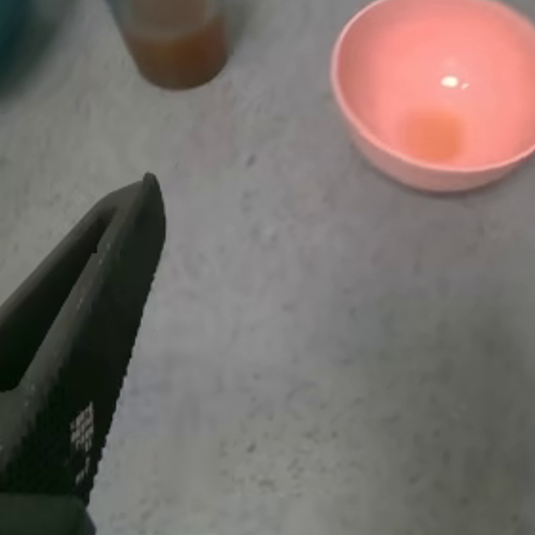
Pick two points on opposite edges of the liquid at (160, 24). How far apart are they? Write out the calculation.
Real size ≈ 6.5 cm
Opposite edges: (126, 24), (223, 24)
Size in the image = 223 - 126 = 97 px
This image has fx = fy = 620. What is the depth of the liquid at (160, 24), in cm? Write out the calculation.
Depth = focal length · real size / size in the image = 620 · 6.5 / 97 = 41.5 cm
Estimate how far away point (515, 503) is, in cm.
34.8
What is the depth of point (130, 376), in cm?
37.0
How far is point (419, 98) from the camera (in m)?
0.457
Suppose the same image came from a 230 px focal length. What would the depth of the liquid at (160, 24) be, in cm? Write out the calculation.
Depth = focal length · real size / size in the image = 230 · 6.5 / 97 = 15.4 cm
